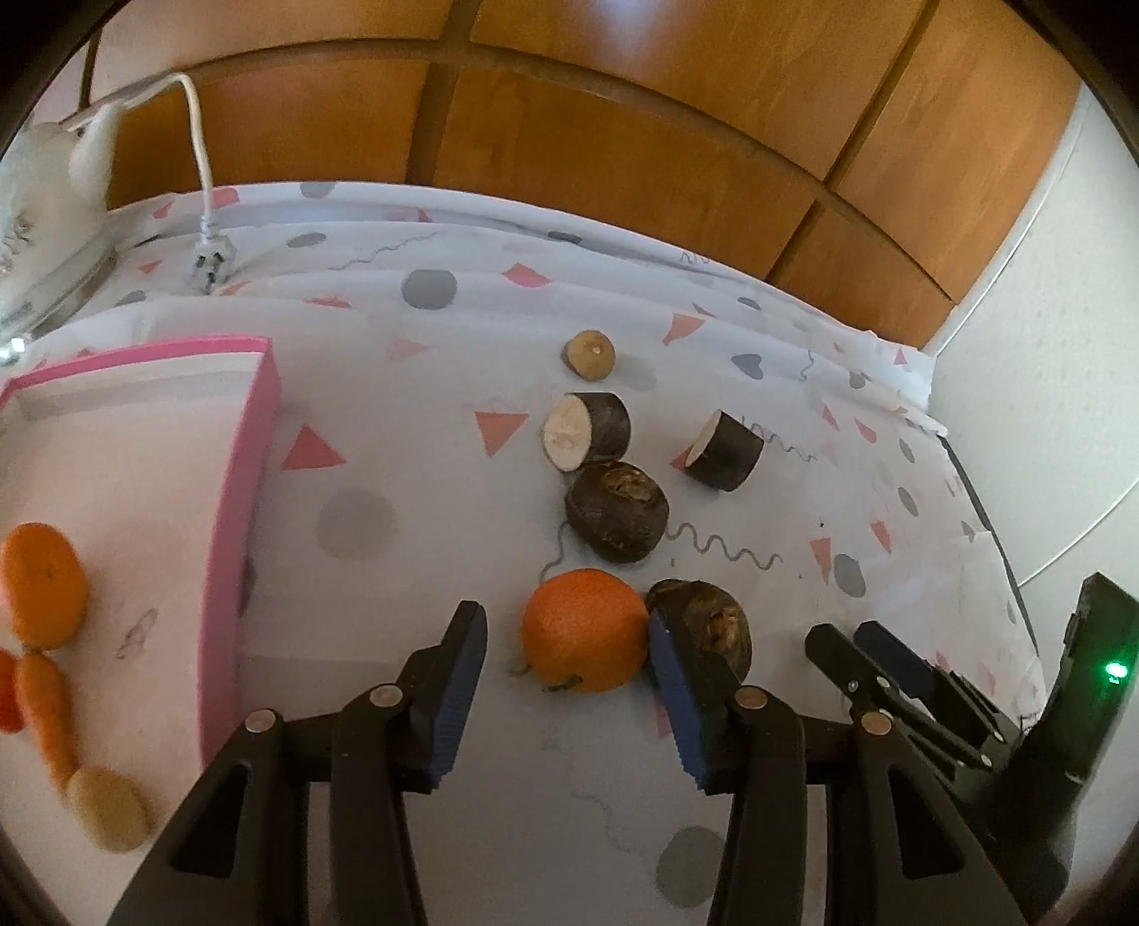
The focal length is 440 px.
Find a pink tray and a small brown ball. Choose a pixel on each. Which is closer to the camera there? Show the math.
Pink tray: pixel (235, 498), depth: about 10.6 cm
Small brown ball: pixel (590, 353), depth: about 22.3 cm
Comparison: 10.6 < 22.3
Closer: pink tray
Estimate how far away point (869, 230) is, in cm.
35.0
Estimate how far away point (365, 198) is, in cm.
25.4
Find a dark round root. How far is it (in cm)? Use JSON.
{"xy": [712, 627], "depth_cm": 13.7}
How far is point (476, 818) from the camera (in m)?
0.099
